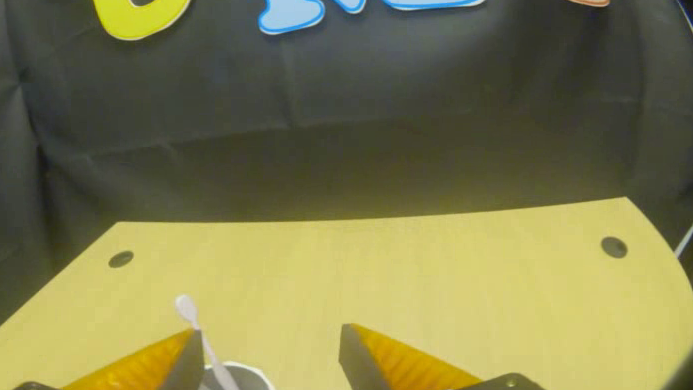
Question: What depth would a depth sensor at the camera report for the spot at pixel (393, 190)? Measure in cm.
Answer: That's 55.4 centimetres.

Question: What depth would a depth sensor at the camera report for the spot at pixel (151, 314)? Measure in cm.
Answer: Somewhere near 35.2 centimetres.

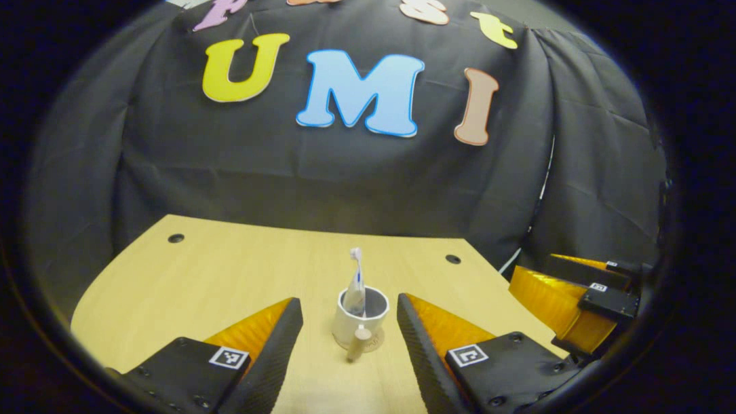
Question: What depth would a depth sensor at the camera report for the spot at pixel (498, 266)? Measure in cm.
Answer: That's 72.8 centimetres.

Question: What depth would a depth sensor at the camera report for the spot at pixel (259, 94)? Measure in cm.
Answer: Somewhere near 47.5 centimetres.

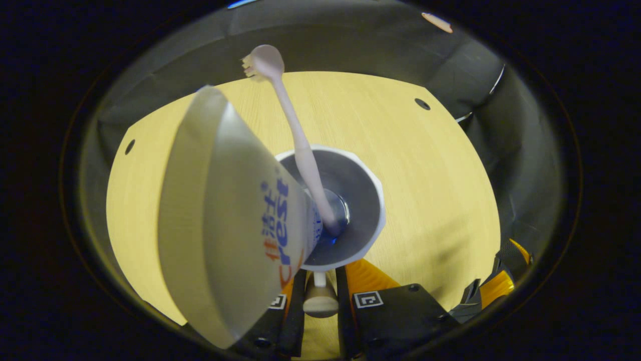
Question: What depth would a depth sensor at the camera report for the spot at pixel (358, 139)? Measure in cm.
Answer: That's 30.7 centimetres.

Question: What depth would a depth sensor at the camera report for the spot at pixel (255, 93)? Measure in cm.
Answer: Somewhere near 32.8 centimetres.

